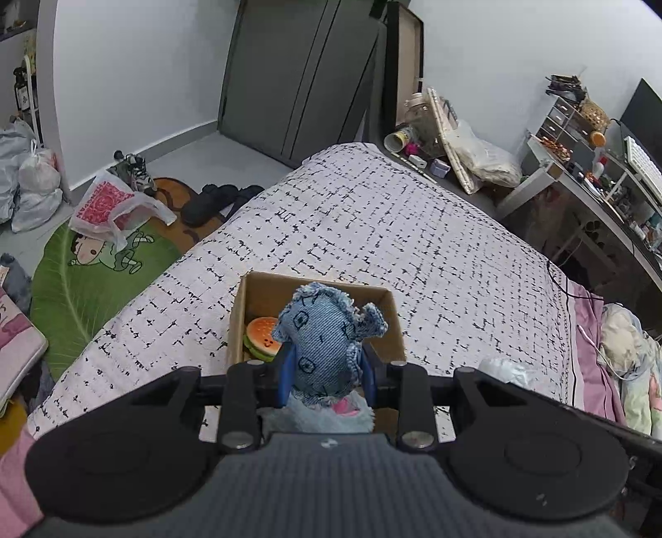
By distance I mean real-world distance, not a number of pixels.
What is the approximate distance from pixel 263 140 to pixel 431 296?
129.9 cm

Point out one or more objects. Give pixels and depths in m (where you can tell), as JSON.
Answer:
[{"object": "blue denim elephant toy", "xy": [327, 331], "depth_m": 0.139}, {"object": "open cardboard box", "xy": [387, 327]}, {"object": "dark wardrobe", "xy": [298, 75], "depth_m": 1.142}, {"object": "plush hamburger", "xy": [261, 339], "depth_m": 0.302}, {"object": "cluttered desk", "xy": [600, 178]}, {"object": "green rug", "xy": [83, 282], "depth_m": 0.729}]

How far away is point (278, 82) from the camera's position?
1.20 m

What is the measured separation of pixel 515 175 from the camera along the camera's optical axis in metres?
0.76

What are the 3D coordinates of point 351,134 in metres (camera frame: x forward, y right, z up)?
(1.225, 0.099, 0.610)

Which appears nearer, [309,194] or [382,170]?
[309,194]

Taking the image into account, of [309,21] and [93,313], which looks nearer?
[93,313]

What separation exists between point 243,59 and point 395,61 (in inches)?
35.82

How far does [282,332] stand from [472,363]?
0.34 m

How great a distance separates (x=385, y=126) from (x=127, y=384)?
2.874 ft

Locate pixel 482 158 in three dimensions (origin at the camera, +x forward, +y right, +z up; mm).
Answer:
(819, 480, 367)

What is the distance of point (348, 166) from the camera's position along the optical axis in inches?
25.07

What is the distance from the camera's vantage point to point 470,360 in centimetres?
39.2

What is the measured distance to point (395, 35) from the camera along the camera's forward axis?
63.5 centimetres

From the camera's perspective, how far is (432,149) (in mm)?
851

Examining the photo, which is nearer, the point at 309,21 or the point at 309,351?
the point at 309,351

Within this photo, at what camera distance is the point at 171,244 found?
0.92 metres

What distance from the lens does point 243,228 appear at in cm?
43.0
